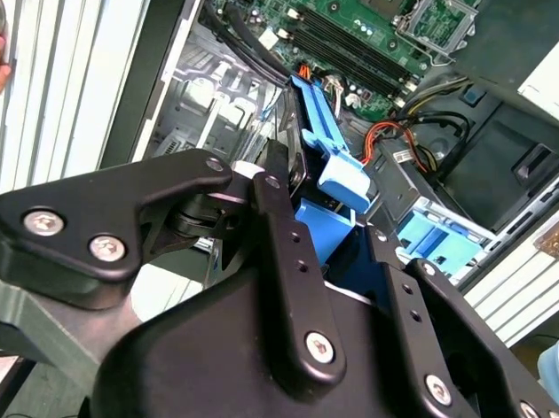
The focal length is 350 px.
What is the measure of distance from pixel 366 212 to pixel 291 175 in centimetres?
25.3

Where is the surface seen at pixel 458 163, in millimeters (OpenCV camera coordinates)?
(227, -58, 444)

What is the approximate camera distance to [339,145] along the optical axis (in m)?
0.155

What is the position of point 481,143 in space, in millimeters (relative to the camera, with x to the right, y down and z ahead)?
(240, -78, 415)

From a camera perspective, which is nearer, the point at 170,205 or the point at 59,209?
the point at 59,209

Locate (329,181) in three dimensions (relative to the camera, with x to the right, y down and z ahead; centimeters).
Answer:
(1.8, -1.0, 12.7)

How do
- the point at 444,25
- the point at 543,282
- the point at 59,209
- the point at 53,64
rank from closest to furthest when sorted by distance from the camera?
the point at 59,209
the point at 444,25
the point at 53,64
the point at 543,282

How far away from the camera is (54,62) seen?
1.311ft

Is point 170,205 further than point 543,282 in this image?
No

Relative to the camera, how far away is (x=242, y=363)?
0.204ft

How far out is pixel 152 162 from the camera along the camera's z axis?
95mm

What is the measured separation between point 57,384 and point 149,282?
6.930ft

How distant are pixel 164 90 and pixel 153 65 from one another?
0.019 metres

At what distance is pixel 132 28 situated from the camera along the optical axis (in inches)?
15.08

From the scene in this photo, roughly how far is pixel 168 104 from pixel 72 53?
11.8 centimetres

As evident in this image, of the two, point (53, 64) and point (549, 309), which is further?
point (549, 309)

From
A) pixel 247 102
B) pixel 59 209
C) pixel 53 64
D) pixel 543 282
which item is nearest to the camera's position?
pixel 59 209

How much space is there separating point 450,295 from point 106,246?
98 millimetres

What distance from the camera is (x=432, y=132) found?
0.435 meters

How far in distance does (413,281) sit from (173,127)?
1.287 ft

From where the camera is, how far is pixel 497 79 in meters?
0.287

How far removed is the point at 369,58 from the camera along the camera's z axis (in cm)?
37.6

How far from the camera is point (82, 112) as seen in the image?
0.431 meters
